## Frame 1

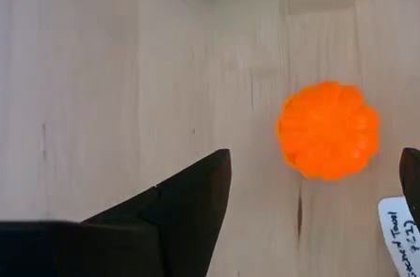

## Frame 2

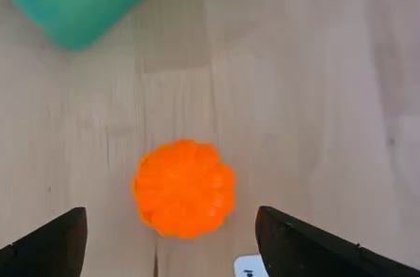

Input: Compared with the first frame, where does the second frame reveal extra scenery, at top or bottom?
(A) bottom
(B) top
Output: (B)
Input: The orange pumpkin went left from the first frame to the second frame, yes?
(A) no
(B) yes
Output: (B)
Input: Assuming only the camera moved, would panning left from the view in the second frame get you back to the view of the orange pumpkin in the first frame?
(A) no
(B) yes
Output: (B)
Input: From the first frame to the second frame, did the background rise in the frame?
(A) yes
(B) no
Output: (B)
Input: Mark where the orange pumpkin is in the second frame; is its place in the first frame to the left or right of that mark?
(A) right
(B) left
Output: (A)
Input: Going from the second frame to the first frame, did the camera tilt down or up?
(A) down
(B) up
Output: (A)
